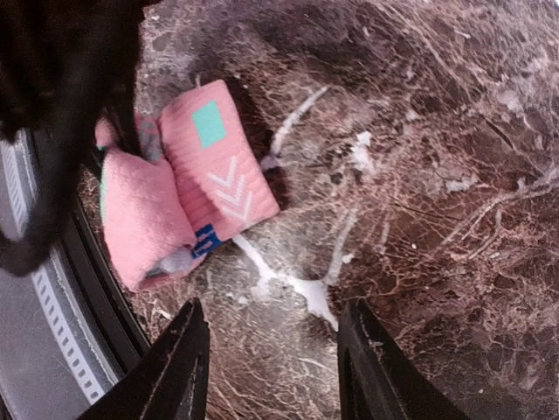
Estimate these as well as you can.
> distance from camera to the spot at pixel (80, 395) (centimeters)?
Its depth is about 20.6 cm.
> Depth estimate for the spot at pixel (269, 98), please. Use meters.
Roughly 0.146 m from the viewpoint.
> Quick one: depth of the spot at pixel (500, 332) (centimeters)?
That's 10.2 cm.
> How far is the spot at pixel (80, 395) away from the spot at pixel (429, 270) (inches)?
About 11.9 in apart.
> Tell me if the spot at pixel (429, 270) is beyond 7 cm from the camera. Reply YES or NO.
YES
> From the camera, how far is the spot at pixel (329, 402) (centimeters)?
About 13.0 cm.
